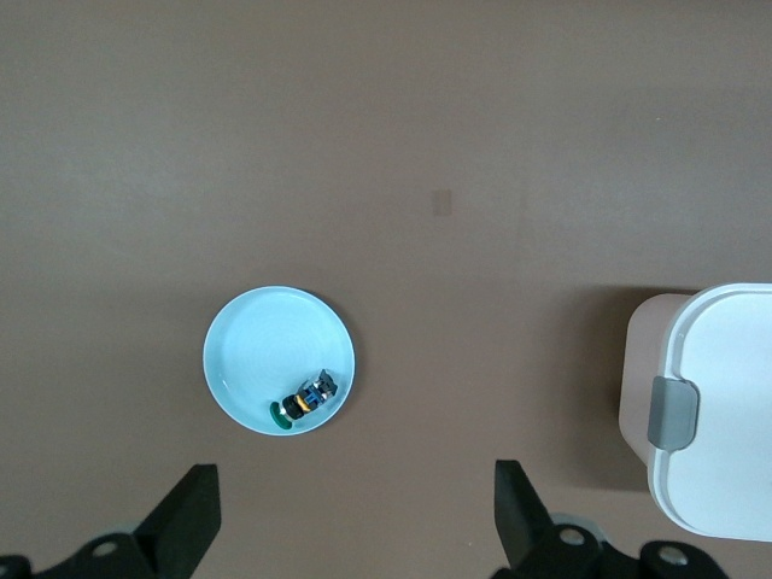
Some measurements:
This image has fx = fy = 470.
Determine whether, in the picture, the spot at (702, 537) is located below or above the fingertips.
below

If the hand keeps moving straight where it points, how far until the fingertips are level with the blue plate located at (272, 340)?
40.8 cm

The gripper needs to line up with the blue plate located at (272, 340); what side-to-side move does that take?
left: 13.5 cm

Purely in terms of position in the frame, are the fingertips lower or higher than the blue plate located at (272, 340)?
lower

